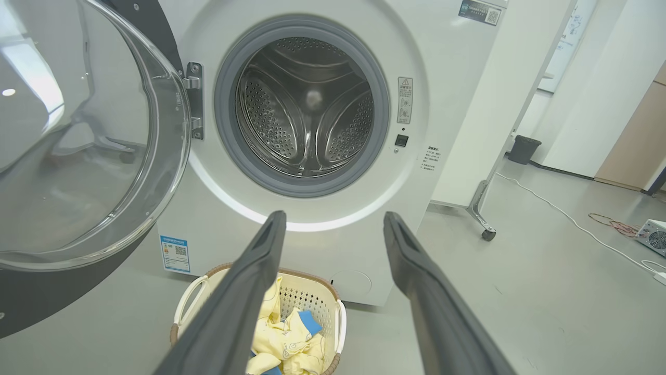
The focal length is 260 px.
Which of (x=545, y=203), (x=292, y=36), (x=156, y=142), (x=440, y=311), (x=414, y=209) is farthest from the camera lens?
(x=545, y=203)

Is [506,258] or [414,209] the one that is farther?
[506,258]

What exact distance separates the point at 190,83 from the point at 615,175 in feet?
15.16

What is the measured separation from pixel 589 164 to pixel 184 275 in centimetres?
429.8

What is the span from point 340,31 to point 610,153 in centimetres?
421.8

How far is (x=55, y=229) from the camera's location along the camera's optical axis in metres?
0.27

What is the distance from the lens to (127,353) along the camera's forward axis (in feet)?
1.60

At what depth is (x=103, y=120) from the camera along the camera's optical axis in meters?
0.30

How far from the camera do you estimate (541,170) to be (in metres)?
2.89

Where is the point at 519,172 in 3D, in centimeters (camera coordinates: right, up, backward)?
(192.3, 11.2, -258.3)

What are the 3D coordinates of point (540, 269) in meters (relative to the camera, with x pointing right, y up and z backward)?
(0.880, -0.362, -1.050)

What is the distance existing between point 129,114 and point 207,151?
0.20 meters

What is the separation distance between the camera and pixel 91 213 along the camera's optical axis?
0.31m

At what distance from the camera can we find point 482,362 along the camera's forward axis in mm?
56

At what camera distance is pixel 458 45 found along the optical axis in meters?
0.42

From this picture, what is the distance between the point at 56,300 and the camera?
29.6cm

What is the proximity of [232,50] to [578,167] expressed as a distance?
13.631 feet

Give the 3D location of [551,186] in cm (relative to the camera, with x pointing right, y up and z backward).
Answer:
(206.2, -2.8, -233.9)

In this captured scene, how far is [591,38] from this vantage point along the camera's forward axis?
258.9cm

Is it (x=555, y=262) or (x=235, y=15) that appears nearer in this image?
(x=235, y=15)

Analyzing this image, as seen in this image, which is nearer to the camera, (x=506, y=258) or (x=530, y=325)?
(x=530, y=325)

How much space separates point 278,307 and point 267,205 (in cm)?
22.6

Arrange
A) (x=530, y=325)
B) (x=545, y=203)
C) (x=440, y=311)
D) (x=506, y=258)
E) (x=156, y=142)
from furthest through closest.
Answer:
(x=545, y=203)
(x=506, y=258)
(x=530, y=325)
(x=156, y=142)
(x=440, y=311)
